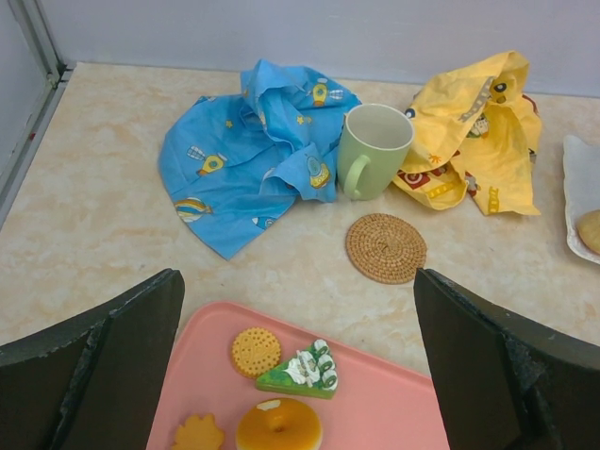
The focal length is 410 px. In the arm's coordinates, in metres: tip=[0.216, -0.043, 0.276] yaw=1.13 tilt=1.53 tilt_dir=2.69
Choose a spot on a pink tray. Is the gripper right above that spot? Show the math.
Pink tray: at (380, 415)
Where the gripper would land: (266, 422)
Offset right in the picture ≈ 0.107 m
Offset up in the picture ≈ 0.016 m
Picture right, in the arm's axes = (cos(yaw), sin(yaw)) = (cos(1.13), sin(1.13)) = (0.427, 0.904)
Picture up, in the arm's axes = (-sin(yaw), cos(yaw)) = (-0.904, 0.427)
Move = offset right * picture right + offset up * picture up = 0.107 * (0.427, 0.904) + 0.016 * (-0.904, 0.427) = (0.031, 0.104) m
Target = tip + move = (0.216, -0.043) + (0.031, 0.104) = (0.247, 0.061) m
Length of the move = sqrt(0.031^2 + 0.104^2) = 0.109 m
Lined up (within 0.02 m)? 0.109 >= 0.02, so no
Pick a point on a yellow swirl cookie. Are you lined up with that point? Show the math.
Yellow swirl cookie: at (256, 344)
Where the gripper would land: (266, 422)
Offset right in the picture ≈ -0.013 m
Offset up in the picture ≈ 0.076 m
Picture right, in the arm's axes = (cos(yaw), sin(yaw)) = (cos(1.13), sin(1.13)) = (0.427, 0.904)
Picture up, in the arm's axes = (-sin(yaw), cos(yaw)) = (-0.904, 0.427)
Move = offset right * picture right + offset up * picture up = -0.013 * (0.427, 0.904) + 0.076 * (-0.904, 0.427) = (-0.074, 0.021) m
Target = tip + move = (0.216, -0.043) + (-0.074, 0.021) = (0.142, -0.022) m
Length of the move = sqrt((-0.074)^2 + 0.021^2) = 0.077 m
Lined up (within 0.02 m)? 0.077 >= 0.02, so no
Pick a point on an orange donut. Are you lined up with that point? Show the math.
Orange donut: at (280, 425)
Where the gripper would land: (266, 422)
Offset right in the picture ≈ 0.012 m
Offset up in the picture ≈ -0.001 m
Picture right, in the arm's axes = (cos(yaw), sin(yaw)) = (cos(1.13), sin(1.13)) = (0.427, 0.904)
Picture up, in the arm's axes = (-sin(yaw), cos(yaw)) = (-0.904, 0.427)
Move = offset right * picture right + offset up * picture up = 0.012 * (0.427, 0.904) + (-0.001) * (-0.904, 0.427) = (0.006, 0.010) m
Target = tip + move = (0.216, -0.043) + (0.006, 0.010) = (0.222, -0.033) m
Length of the move = sqrt(0.006^2 + 0.010^2) = 0.012 m
Lined up (within 0.02 m)? 0.012 < 0.02, so yes
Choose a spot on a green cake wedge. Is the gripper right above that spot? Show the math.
Green cake wedge: at (303, 376)
Where the gripper would land: (266, 422)
Offset right in the picture ≈ 0.031 m
Offset up in the picture ≈ 0.038 m
Picture right, in the arm's axes = (cos(yaw), sin(yaw)) = (cos(1.13), sin(1.13)) = (0.427, 0.904)
Picture up, in the arm's axes = (-sin(yaw), cos(yaw)) = (-0.904, 0.427)
Move = offset right * picture right + offset up * picture up = 0.031 * (0.427, 0.904) + 0.038 * (-0.904, 0.427) = (-0.021, 0.044) m
Target = tip + move = (0.216, -0.043) + (-0.021, 0.044) = (0.195, 0.001) m
Length of the move = sqrt((-0.021)^2 + 0.044^2) = 0.049 m
Lined up (within 0.02 m)? 0.049 >= 0.02, so no
